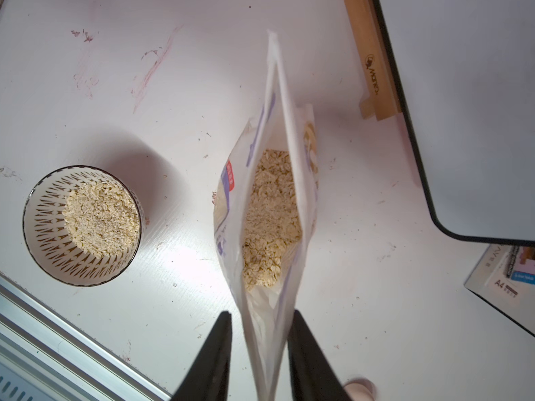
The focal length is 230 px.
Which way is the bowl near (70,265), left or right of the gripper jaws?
Hmm, left.
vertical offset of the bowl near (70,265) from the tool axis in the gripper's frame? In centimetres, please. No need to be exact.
You'd move 8 centimetres down.
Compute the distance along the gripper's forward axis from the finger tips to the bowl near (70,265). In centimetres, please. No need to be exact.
Roughly 12 centimetres ahead of the tips.
